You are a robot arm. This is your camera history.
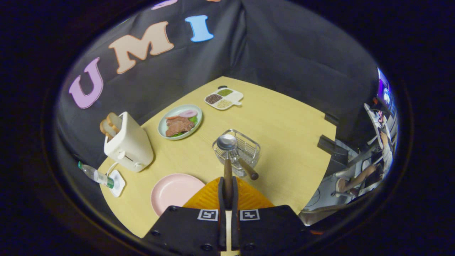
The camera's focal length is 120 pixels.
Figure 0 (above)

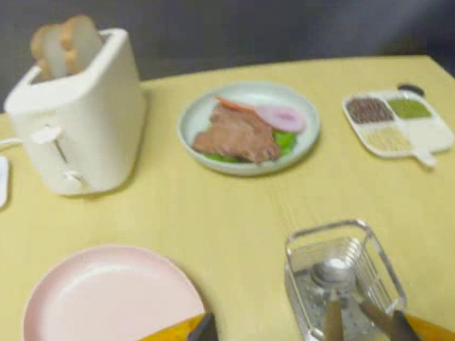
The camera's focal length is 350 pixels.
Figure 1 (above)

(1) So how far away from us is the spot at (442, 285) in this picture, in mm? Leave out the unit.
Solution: 314
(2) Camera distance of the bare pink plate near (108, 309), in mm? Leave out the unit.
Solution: 334
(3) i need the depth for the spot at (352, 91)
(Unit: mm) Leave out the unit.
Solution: 616
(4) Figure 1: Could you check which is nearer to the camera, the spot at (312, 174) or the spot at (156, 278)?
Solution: spot at (156, 278)
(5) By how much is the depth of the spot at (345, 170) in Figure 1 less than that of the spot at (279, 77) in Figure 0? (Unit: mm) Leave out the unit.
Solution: 238
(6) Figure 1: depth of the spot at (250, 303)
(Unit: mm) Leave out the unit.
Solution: 337
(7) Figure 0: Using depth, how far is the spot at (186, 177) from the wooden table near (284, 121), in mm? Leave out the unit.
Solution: 417
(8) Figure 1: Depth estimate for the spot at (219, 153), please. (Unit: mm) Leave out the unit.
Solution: 465
